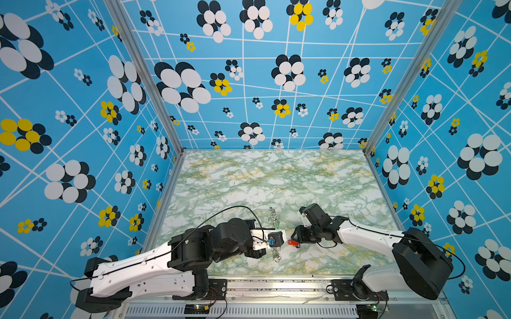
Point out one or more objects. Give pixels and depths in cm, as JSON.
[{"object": "aluminium base rail", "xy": [259, 297], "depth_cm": 73.7}]
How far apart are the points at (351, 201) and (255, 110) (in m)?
0.688
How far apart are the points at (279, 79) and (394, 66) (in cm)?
50.9
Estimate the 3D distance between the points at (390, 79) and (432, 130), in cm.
30.0
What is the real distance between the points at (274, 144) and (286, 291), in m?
0.788
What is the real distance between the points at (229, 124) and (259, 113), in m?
0.186
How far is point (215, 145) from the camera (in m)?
1.241
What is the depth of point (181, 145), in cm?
123.4
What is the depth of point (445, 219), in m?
0.739
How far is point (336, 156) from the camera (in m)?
1.190
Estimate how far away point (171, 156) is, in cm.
118.7
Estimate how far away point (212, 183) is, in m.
1.071
